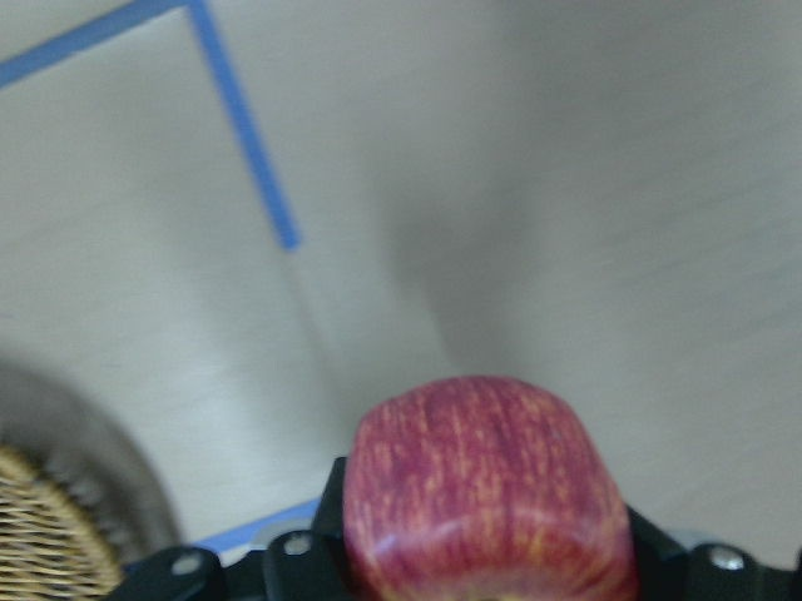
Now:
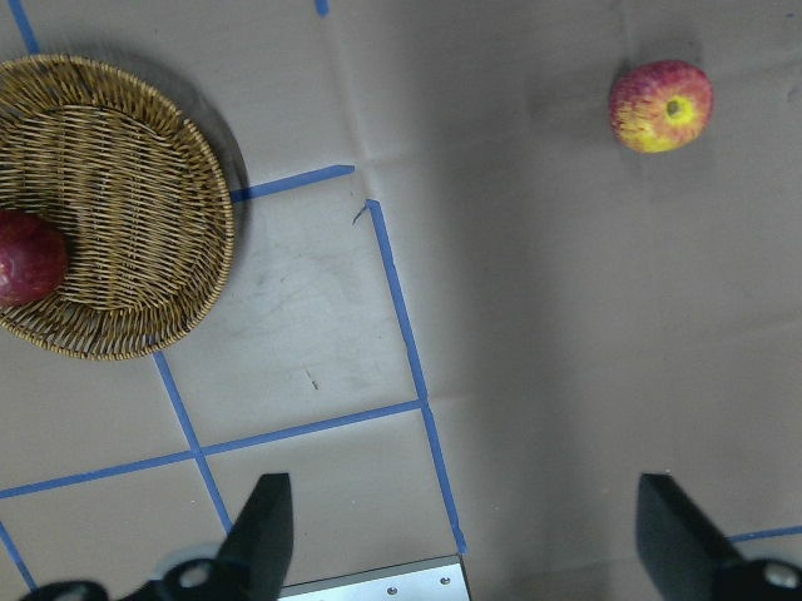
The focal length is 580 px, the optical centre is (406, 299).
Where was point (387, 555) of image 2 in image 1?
out of view
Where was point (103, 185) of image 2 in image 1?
out of view
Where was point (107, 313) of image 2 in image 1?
out of view
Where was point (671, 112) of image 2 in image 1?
out of view
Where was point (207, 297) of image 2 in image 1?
out of view
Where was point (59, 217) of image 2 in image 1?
out of view
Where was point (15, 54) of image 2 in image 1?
out of view
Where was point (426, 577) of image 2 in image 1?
out of view
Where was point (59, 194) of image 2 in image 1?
out of view
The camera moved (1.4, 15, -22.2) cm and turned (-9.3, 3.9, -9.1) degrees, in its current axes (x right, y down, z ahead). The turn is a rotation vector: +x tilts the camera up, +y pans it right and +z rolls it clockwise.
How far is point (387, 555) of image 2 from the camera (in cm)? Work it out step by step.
Same point in image 1: out of view, so can't triangulate
Estimated depth ≈ 62.6 cm
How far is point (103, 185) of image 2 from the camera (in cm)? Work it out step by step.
Same point in image 1: out of view, so can't triangulate
Estimated depth ≈ 49.7 cm
